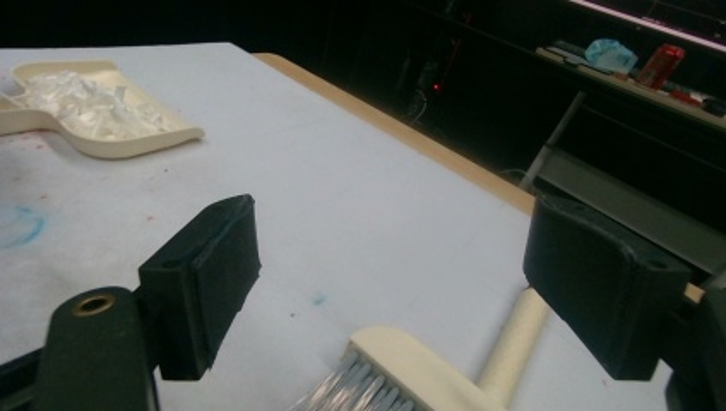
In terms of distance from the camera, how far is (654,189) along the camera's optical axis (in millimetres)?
1393

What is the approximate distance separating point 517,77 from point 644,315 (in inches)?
72.98

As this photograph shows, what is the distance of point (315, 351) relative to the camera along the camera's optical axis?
22.2cm

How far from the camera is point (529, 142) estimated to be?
166.5 centimetres

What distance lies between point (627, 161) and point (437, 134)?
0.981 metres

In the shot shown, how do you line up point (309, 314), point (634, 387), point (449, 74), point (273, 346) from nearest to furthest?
point (273, 346)
point (309, 314)
point (634, 387)
point (449, 74)

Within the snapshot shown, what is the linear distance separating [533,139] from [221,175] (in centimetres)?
161.1

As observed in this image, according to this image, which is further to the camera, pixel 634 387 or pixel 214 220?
pixel 634 387

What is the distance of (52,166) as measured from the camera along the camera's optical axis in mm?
286

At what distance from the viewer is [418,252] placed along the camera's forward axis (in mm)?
319

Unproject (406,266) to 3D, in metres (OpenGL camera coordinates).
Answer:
(0.036, -0.050, -0.302)

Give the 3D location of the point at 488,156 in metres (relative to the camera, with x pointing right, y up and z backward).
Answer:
(0.637, 0.244, -1.873)

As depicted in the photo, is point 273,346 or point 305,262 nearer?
point 273,346

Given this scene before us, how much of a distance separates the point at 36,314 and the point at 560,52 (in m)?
1.379

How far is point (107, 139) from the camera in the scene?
310 mm

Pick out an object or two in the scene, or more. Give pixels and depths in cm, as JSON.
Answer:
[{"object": "cream dustpan", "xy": [129, 146], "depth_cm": 31.0}, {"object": "cream hand brush", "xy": [406, 360], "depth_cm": 20.7}]

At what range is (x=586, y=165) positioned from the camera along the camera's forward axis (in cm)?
151.2

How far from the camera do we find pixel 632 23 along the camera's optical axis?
1.347 metres
